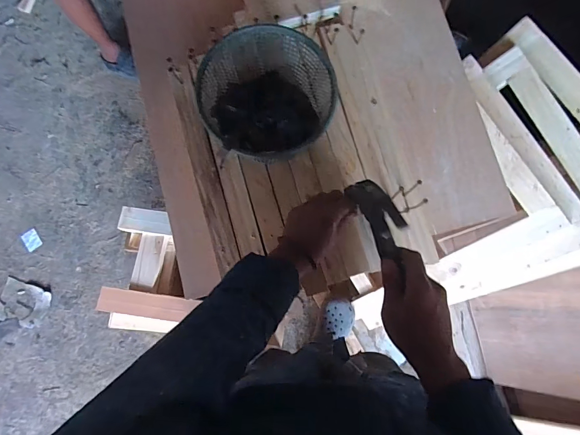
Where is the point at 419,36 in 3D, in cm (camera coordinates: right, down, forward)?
(24.5, -34.2, 66.1)

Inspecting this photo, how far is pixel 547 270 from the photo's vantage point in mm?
882

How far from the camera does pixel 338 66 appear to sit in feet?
1.93

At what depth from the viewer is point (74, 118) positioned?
142.9 cm

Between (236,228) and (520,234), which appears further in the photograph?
(520,234)

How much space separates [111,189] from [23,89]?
22.93 inches

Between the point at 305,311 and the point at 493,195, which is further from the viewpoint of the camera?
the point at 305,311

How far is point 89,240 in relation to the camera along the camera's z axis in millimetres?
1302

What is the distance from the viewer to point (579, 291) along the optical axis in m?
0.95

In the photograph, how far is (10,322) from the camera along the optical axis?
4.022 ft

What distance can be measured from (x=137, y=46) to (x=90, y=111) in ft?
3.19

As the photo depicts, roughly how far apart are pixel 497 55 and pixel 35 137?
5.355 ft

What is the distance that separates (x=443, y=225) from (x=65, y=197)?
1347 mm

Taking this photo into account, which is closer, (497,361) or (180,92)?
(180,92)

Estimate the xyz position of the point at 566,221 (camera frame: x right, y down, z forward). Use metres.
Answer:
(0.640, 0.010, 0.812)

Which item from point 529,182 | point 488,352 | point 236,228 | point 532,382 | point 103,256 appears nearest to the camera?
point 236,228

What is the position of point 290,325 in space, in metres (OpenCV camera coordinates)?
(0.001, 0.375, 1.219)

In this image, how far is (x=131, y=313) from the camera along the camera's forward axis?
2.877 feet

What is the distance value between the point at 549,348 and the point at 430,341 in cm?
92.7

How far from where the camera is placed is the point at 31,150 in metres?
1.39

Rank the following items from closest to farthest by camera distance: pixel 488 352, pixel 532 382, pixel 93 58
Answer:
pixel 532 382, pixel 488 352, pixel 93 58

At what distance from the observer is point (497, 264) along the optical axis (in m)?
0.93

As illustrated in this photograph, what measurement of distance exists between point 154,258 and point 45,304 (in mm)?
666
